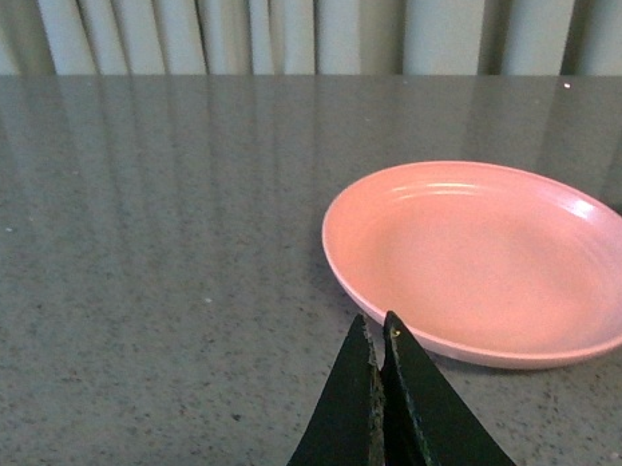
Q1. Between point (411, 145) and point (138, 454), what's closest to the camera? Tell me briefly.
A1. That's point (138, 454).

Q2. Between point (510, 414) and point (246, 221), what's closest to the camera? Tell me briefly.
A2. That's point (510, 414).

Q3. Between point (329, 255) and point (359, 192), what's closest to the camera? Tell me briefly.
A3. That's point (329, 255).

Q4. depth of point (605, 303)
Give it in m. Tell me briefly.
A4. Close to 0.302 m.

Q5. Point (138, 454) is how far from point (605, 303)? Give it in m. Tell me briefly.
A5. 0.257 m

